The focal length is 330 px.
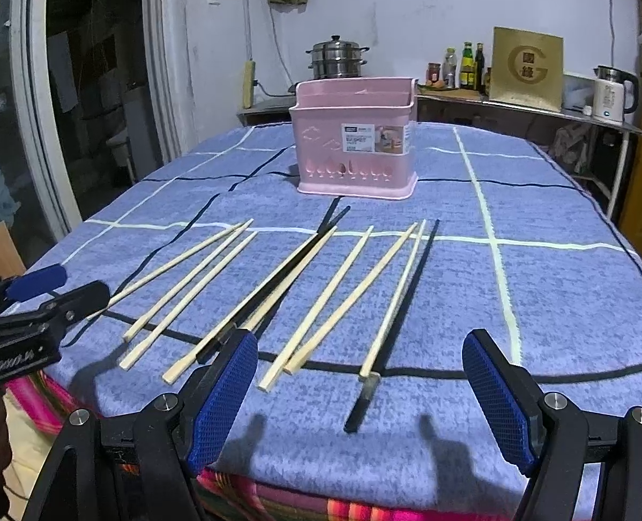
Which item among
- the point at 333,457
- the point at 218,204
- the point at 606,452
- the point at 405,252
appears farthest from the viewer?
the point at 218,204

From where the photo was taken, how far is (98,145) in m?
2.728

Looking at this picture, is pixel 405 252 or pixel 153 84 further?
pixel 153 84

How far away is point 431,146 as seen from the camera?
0.546 m

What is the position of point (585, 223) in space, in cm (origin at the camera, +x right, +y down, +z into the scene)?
(29.3, -3.9, 27.9)

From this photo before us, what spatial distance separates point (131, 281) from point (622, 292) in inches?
17.67

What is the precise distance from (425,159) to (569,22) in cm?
151.6

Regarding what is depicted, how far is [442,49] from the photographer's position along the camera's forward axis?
1.336 meters

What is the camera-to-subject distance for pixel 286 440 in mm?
143

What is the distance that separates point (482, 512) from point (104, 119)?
365.5cm

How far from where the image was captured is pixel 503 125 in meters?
1.340

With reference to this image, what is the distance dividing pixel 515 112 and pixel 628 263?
4.773ft

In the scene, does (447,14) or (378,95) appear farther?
(447,14)

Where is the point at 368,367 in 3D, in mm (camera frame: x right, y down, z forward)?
(27, 63, 184)

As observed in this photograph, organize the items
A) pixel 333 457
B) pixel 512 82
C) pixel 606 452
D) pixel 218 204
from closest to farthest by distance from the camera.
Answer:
1. pixel 606 452
2. pixel 333 457
3. pixel 218 204
4. pixel 512 82

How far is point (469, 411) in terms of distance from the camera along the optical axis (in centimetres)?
14.8

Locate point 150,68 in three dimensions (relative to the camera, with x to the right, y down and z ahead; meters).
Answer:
(-0.788, -0.831, 1.142)

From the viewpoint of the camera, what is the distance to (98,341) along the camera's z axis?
8.70 inches

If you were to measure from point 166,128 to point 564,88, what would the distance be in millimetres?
1797

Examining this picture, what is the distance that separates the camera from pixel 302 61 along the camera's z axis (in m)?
1.654

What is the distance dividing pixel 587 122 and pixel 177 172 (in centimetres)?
137.2

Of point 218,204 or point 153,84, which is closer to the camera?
point 218,204

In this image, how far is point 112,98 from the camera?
7.863 ft
